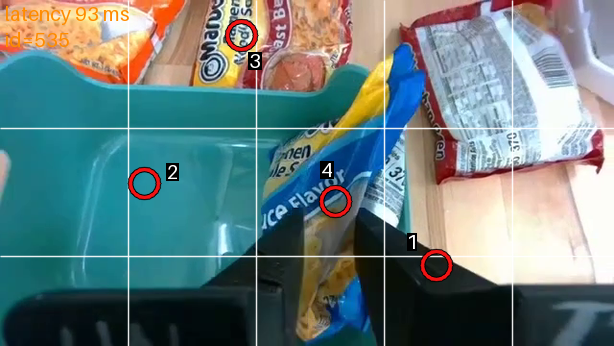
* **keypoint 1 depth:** 66 mm
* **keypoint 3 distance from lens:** 219 mm
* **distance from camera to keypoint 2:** 210 mm
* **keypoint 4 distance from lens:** 107 mm
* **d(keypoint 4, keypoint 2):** 157 mm
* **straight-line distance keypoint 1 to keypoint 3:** 205 mm
